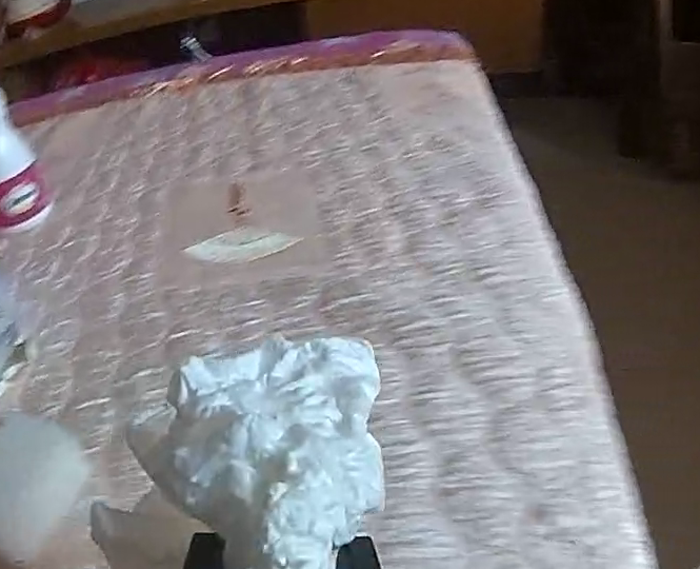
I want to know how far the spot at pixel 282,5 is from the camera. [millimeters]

Roughly 1395 millimeters from the viewpoint.

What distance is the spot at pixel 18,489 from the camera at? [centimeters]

The spot at pixel 18,489 sits about 22.0 centimeters away.

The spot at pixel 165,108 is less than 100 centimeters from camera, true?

Yes

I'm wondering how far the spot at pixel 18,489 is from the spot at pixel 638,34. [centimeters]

137.6 centimeters or so.

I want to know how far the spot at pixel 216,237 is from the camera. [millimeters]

Roughly 400 millimeters.

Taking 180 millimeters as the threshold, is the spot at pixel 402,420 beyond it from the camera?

Yes

